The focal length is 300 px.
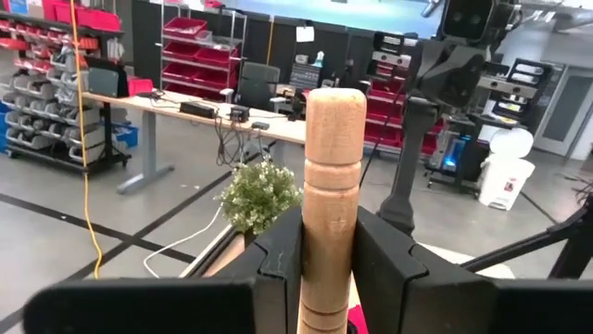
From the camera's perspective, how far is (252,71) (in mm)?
3636

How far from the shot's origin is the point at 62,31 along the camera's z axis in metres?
2.35

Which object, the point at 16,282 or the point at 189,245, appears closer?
the point at 16,282

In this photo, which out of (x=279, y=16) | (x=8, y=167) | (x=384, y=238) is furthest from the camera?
(x=279, y=16)

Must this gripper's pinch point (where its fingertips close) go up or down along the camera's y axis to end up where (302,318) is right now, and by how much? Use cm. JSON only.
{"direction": "down", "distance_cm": 3.0}

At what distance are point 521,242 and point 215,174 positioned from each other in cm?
289.0

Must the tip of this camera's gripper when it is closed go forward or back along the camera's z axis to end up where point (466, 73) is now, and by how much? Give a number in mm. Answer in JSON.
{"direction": "forward", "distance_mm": 185}

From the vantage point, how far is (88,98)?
92.15 inches

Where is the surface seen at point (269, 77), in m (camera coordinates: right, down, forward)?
(-0.361, -1.115, 3.630)

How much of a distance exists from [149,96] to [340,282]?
106.45 inches

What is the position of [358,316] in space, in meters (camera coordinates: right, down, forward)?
(0.101, 0.251, 0.510)

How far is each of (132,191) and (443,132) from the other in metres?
3.72

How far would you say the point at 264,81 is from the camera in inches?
143.10

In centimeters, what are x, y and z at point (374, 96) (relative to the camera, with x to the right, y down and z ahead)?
(109.8, -106.5, 433.7)

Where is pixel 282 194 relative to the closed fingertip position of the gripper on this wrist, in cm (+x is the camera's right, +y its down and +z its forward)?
(-4.5, 3.3, 52.2)

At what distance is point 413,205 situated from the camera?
3.25 meters

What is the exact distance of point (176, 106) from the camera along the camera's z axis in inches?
89.76

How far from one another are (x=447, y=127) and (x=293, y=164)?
2125mm

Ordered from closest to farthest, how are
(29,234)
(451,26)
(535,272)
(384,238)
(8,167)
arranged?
1. (384,238)
2. (451,26)
3. (29,234)
4. (535,272)
5. (8,167)

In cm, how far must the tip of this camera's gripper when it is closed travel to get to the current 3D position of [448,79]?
24.9

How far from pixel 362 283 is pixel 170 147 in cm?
392.8

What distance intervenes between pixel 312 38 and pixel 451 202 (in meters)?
3.19

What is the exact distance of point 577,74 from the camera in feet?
14.52

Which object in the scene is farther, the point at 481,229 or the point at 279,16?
the point at 279,16

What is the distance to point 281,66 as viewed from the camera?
496.9 centimetres

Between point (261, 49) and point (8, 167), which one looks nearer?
point (8, 167)

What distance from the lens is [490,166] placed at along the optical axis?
346.3 cm
